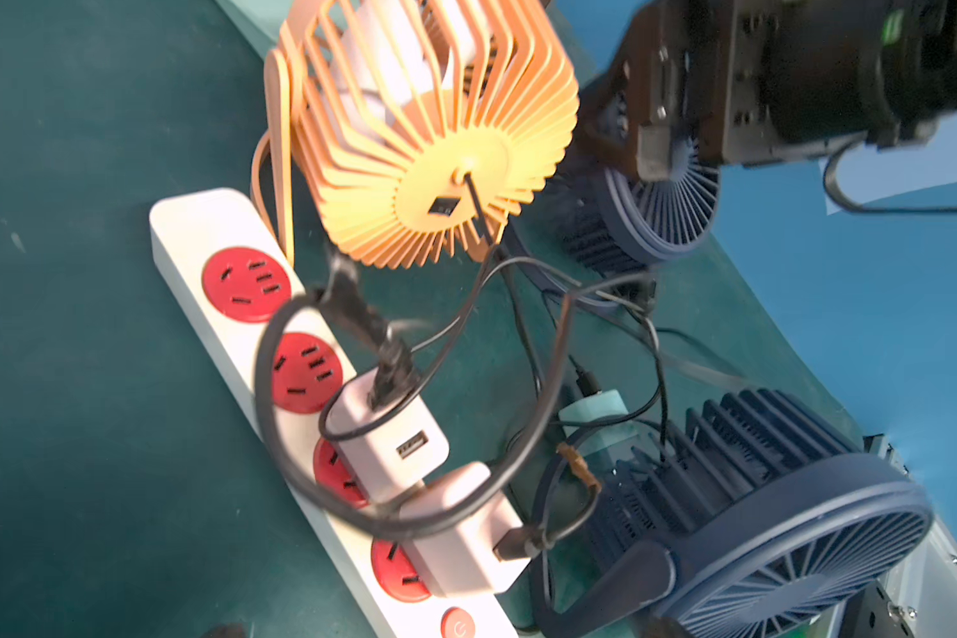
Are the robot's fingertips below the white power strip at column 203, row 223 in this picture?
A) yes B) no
A)

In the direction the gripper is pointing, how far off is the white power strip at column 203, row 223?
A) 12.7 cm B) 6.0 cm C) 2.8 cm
A)

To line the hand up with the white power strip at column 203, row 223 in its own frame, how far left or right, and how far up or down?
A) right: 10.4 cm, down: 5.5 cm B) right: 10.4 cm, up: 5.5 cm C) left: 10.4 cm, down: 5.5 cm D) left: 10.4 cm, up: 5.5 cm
D)

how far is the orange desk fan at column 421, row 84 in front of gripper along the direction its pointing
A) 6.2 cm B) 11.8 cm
B)

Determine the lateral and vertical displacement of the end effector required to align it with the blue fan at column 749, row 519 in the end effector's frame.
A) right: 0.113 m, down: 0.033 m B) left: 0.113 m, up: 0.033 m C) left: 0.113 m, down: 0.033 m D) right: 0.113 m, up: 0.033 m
A)

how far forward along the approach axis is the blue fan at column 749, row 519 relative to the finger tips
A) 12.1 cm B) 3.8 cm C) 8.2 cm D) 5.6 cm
D)

